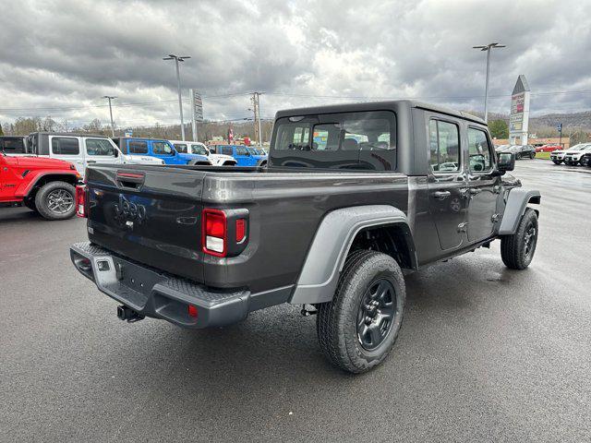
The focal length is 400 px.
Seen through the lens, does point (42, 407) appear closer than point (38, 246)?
Yes

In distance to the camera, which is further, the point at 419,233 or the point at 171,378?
the point at 419,233

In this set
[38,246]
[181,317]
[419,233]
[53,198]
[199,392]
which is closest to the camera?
[181,317]

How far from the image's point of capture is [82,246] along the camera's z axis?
309 cm

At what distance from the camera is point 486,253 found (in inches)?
242

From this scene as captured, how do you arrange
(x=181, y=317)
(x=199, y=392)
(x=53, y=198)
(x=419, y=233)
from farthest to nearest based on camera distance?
(x=53, y=198)
(x=419, y=233)
(x=199, y=392)
(x=181, y=317)

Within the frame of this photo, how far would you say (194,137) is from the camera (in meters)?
33.6

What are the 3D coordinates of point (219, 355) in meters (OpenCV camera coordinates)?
(-0.58, 1.02, 3.00)

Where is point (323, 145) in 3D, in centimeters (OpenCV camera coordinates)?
(27, -72, 376)

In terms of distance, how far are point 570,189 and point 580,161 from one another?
59.4ft

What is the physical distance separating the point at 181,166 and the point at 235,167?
831 millimetres

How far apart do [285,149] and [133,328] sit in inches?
88.5

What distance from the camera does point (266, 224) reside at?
2.13 meters

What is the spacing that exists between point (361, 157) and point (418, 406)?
1955 mm

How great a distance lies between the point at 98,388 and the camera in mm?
2590

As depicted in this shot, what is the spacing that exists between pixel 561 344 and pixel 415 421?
1717 mm

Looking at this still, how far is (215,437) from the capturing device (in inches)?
85.3

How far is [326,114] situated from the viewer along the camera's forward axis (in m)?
3.70

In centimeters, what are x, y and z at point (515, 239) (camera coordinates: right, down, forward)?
(273, 22, 493)

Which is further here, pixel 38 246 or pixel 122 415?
pixel 38 246

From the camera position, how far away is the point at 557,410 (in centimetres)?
239

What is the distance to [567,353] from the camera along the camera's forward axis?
10.1 ft

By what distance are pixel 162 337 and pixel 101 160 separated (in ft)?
32.7
